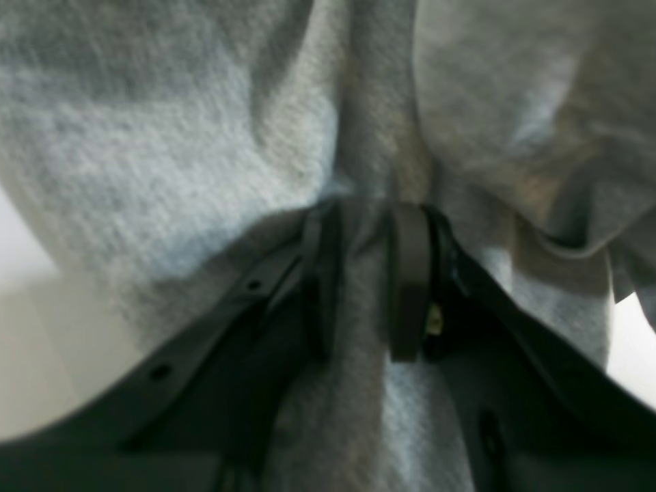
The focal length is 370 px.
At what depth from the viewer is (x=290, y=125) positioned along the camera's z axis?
10.1 cm

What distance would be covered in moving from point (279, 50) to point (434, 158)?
5.4cm

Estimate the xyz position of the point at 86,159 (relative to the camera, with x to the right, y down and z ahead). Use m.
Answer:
(-0.052, -0.019, 0.088)

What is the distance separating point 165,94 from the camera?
0.093 meters

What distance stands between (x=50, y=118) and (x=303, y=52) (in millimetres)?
60

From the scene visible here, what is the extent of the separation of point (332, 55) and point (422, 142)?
36 millimetres

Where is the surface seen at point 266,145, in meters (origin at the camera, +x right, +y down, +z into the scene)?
(-0.016, -0.026, 0.100)

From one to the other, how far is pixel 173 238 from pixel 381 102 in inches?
2.68

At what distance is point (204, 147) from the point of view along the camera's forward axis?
96 millimetres

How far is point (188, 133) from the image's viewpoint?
0.312 ft

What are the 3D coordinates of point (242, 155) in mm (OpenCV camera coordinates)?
(-21, -23, 99)

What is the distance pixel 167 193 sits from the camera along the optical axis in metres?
0.092

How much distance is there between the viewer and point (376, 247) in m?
0.107

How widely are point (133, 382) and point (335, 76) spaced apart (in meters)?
0.087

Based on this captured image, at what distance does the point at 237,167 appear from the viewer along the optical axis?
0.098m

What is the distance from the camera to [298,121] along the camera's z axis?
101 mm

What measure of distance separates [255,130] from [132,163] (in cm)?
3.0

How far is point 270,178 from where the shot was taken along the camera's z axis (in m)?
0.100
